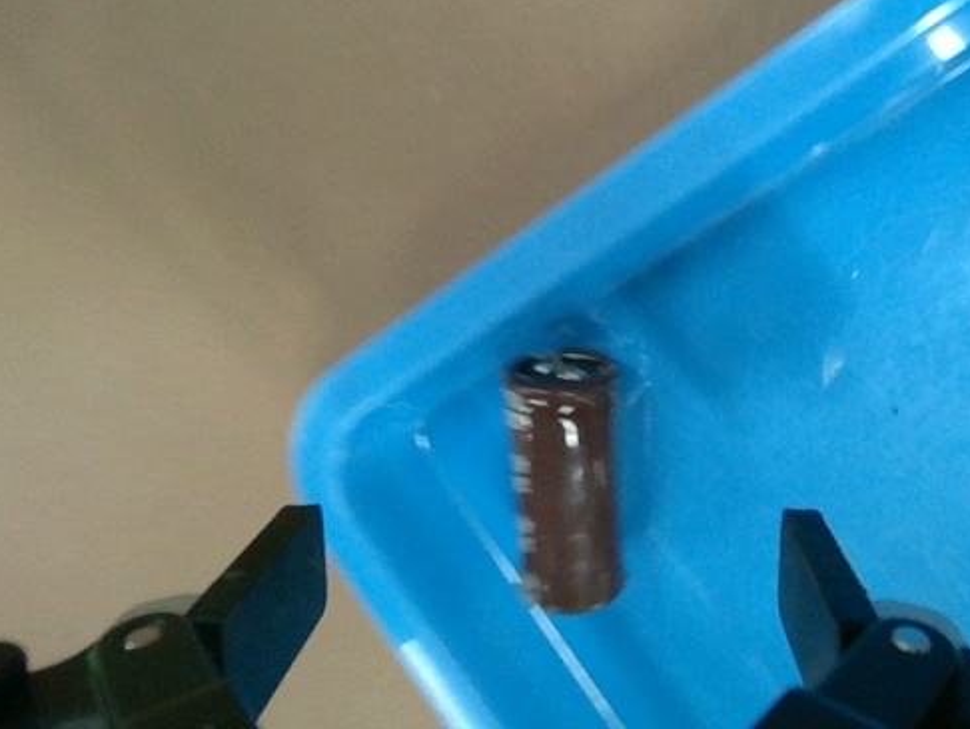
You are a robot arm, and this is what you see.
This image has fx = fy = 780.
Since the tray at (915, 288) won't move, the brown electrolytic capacitor at (565, 480) must go to the right in the image to meet it.
The way the tray at (915, 288) must go, vertically in the frame, to land at the brown electrolytic capacitor at (565, 480) is down.
